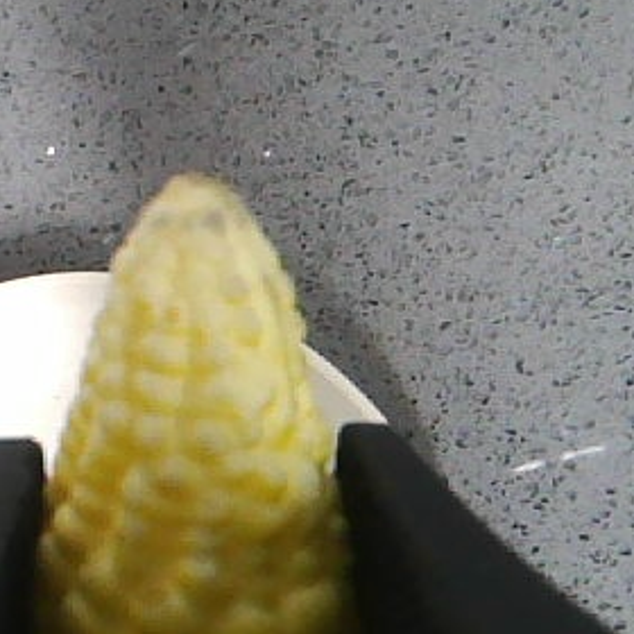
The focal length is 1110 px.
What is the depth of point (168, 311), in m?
0.100
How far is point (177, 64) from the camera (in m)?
0.302
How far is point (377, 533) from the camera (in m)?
0.094
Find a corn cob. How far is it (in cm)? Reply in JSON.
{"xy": [193, 596], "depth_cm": 8.8}
